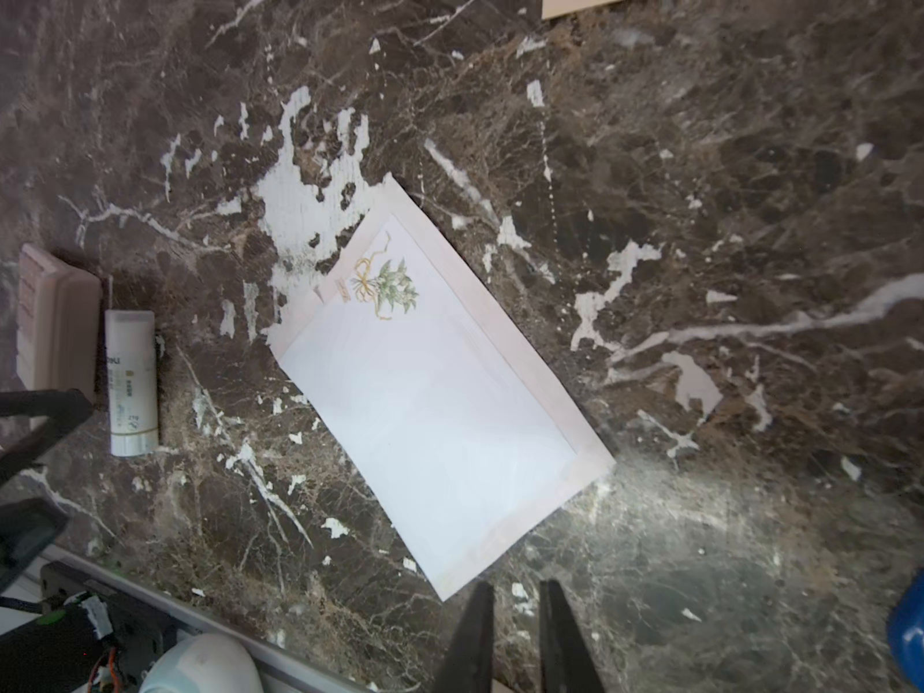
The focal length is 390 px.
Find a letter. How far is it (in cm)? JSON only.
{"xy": [438, 402], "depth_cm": 19.7}
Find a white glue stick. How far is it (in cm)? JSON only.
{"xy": [133, 384], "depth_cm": 27.4}
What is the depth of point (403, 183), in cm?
19.7
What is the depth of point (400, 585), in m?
0.215
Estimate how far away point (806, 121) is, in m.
0.134
